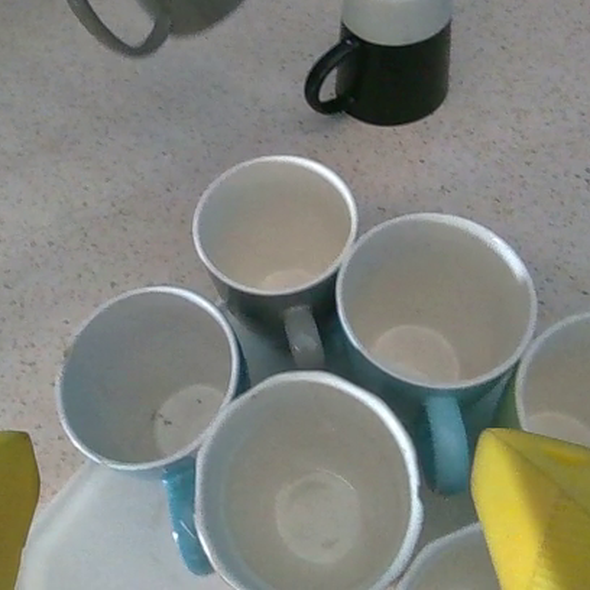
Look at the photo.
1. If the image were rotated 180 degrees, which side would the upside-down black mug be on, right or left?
Left.
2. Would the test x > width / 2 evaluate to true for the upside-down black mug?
Yes.
